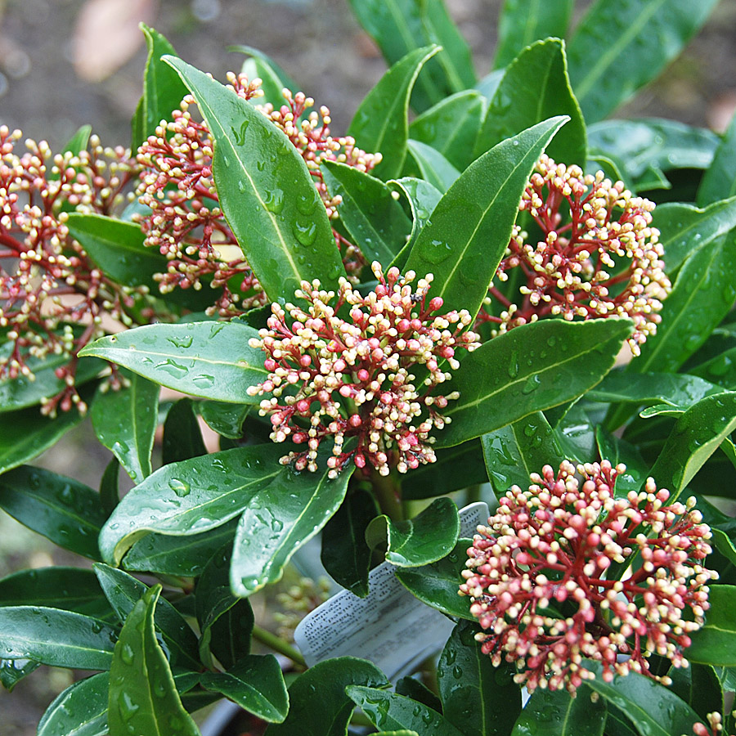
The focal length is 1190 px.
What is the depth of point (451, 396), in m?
0.304
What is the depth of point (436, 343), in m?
0.302
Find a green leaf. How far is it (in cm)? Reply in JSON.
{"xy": [265, 194], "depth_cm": 30.9}
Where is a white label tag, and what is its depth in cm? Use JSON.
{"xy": [382, 619], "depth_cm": 35.6}
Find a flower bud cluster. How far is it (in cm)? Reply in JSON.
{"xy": [575, 583], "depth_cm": 28.1}
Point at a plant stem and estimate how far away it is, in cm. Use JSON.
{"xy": [278, 645], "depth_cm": 40.9}
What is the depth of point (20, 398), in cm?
37.1
